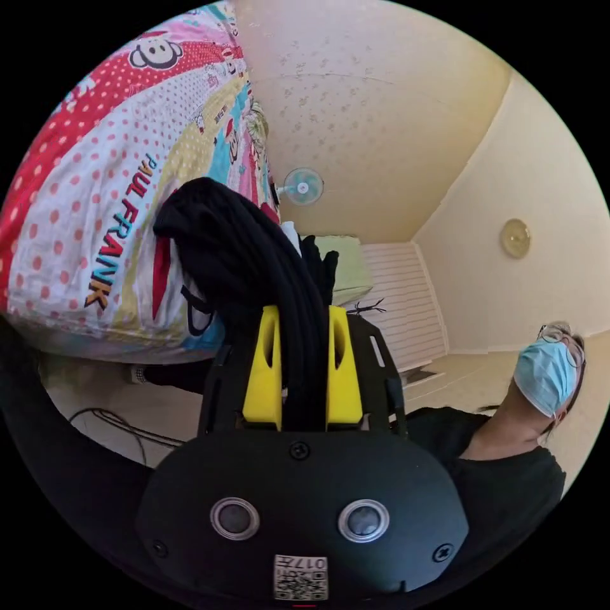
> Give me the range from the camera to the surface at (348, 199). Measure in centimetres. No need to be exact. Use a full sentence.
Measured from the camera, the surface at (348, 199) is 202 centimetres away.
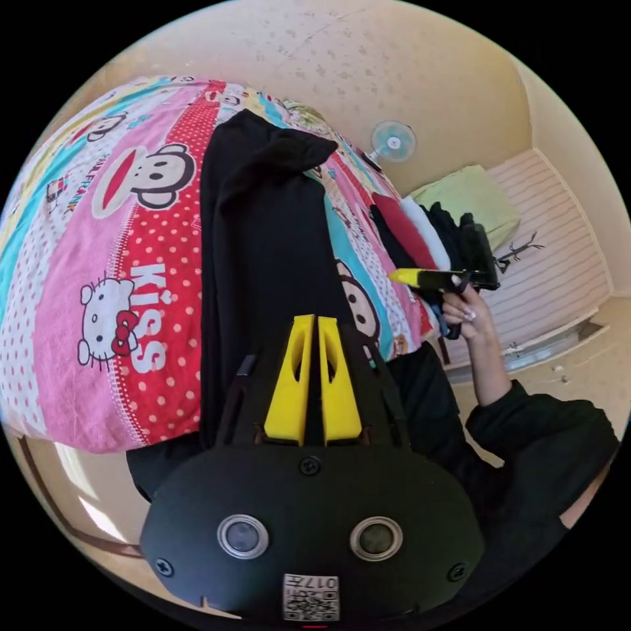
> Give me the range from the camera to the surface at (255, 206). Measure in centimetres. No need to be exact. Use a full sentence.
Measured from the camera, the surface at (255, 206) is 27 centimetres away.
